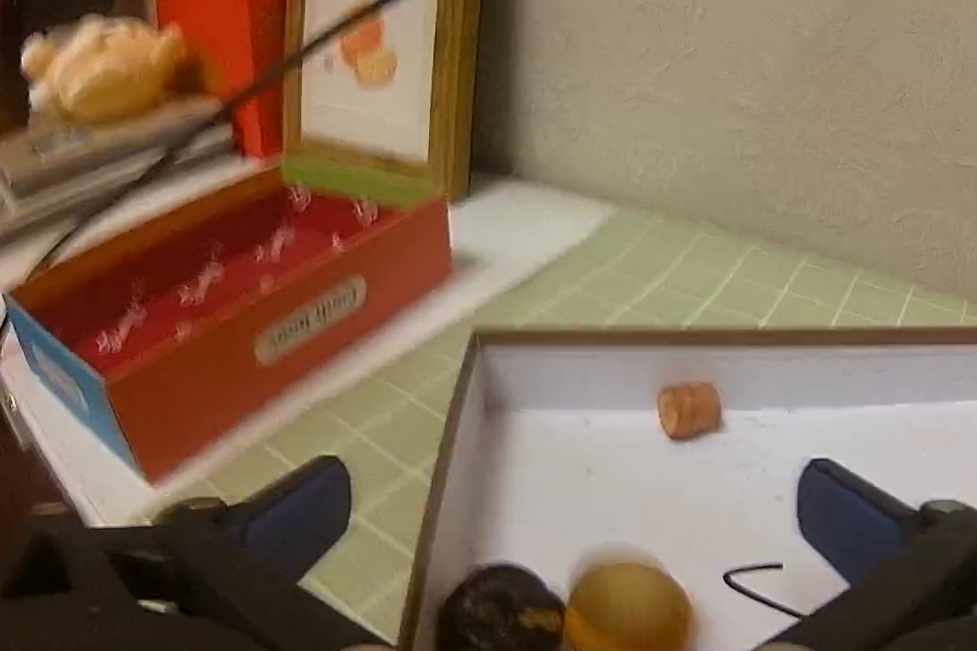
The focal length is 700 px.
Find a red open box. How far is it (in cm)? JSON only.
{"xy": [286, 347], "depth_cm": 33.3}
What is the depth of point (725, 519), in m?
0.267
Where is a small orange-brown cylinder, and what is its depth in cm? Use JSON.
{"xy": [690, 410], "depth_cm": 30.5}
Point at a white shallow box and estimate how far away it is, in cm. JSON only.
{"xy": [784, 340], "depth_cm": 31.3}
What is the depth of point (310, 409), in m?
0.327
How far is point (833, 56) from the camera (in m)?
0.434
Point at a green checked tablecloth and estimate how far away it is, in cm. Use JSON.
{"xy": [690, 263], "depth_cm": 46.2}
